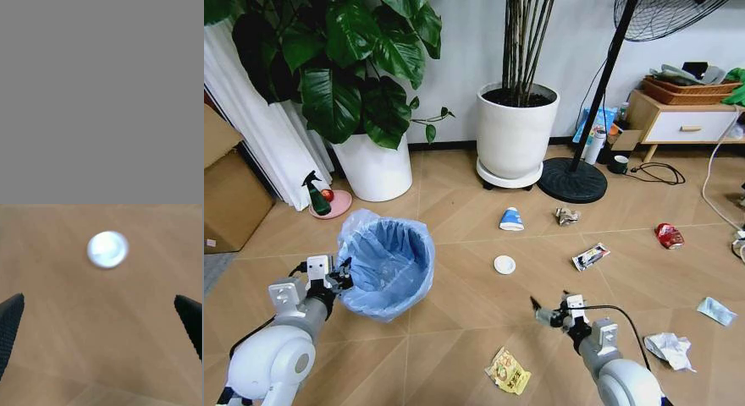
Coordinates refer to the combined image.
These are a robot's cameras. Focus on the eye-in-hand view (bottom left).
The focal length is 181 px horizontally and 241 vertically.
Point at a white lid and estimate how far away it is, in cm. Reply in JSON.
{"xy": [108, 248], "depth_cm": 47.2}
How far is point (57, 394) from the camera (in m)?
0.35
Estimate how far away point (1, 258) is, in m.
0.54
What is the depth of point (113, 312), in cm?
40.2
